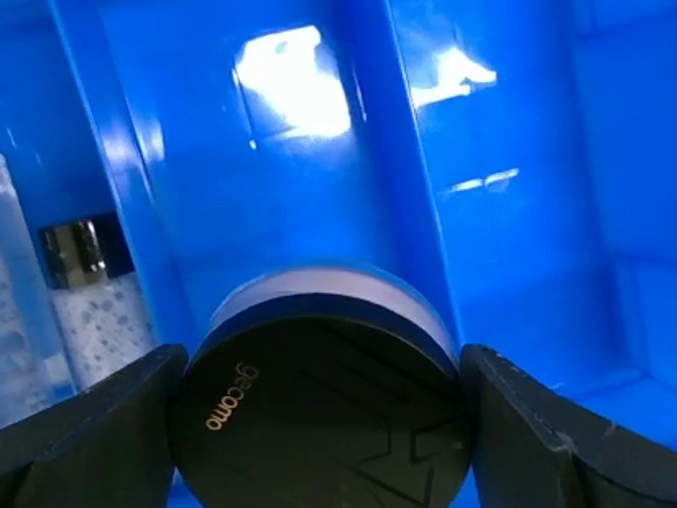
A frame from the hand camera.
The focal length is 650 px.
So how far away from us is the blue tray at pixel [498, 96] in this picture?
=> 23.1 centimeters
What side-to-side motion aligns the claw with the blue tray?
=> right 6.2 centimeters
